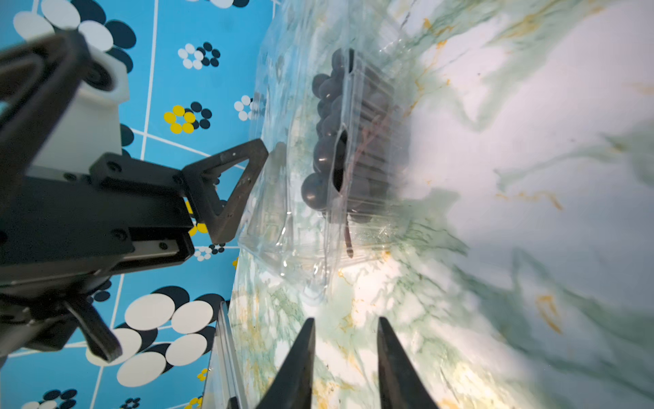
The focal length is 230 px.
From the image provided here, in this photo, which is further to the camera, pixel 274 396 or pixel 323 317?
pixel 323 317

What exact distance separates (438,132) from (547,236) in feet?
0.227

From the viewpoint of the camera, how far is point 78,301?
13.5 centimetres

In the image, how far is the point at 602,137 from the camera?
80 millimetres

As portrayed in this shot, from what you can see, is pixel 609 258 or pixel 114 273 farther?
pixel 114 273

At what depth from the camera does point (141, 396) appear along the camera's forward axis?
0.505 metres

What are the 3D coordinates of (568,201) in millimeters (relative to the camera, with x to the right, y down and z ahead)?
(85, 0, 85)

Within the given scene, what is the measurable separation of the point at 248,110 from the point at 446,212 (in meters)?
0.453

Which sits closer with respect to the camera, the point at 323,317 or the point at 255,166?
the point at 255,166

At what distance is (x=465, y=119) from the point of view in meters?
0.119

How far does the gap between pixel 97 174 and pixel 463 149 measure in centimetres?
21.2

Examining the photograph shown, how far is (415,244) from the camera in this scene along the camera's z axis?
0.133 meters

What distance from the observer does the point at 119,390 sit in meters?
0.477

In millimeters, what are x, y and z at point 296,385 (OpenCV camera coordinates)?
(-11, 46, 60)

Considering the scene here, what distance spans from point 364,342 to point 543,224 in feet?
0.401

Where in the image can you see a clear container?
(293, 247)

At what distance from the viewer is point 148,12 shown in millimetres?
352

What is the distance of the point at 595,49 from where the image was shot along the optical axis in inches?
3.29
